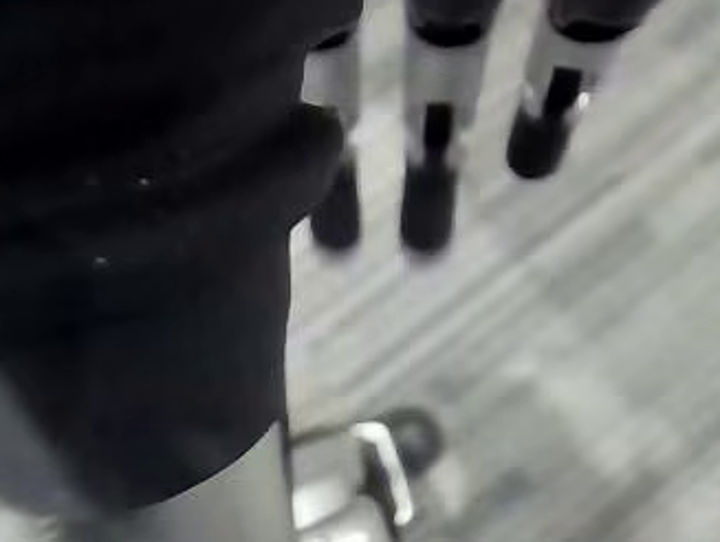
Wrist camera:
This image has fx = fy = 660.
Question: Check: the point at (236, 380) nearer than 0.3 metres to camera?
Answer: yes

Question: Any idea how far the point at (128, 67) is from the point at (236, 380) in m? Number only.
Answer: 0.080

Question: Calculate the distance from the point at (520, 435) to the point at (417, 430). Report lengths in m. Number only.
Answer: 0.088

